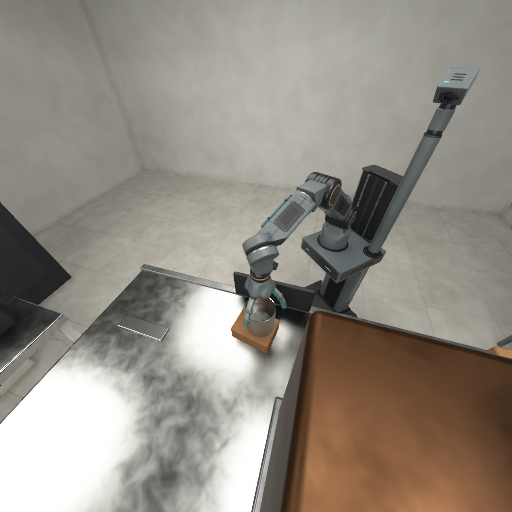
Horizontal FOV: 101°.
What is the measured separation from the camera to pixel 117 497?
0.558 metres

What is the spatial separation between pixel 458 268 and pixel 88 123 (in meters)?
5.227

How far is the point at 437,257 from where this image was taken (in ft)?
7.967

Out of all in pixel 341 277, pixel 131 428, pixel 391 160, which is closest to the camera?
pixel 131 428

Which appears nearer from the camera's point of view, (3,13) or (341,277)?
(341,277)

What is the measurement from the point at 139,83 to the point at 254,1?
2.008 m

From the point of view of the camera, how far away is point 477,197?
9.619ft

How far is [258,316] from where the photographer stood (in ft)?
2.789

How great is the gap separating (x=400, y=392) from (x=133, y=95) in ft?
15.407

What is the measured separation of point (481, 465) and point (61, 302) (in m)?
2.798

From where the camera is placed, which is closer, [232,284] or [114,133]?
[232,284]

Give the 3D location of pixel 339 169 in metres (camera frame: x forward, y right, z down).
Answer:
(3.223, 1.272, -1.318)

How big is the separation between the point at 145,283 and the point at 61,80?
3.544m

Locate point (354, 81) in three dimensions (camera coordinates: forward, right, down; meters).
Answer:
(2.519, 1.172, -2.077)

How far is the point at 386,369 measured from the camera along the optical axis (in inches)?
8.36

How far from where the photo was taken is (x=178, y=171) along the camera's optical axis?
4.122 m

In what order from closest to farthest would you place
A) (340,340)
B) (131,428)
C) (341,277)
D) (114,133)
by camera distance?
1. (340,340)
2. (131,428)
3. (341,277)
4. (114,133)

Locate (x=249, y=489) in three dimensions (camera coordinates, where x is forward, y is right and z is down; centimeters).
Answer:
(56.5, -1.7, 62.4)

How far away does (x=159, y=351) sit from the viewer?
0.827 metres

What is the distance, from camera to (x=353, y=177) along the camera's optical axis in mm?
3240

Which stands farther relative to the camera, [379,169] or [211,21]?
[211,21]

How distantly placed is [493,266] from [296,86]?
3.120m

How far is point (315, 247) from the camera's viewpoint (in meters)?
1.120
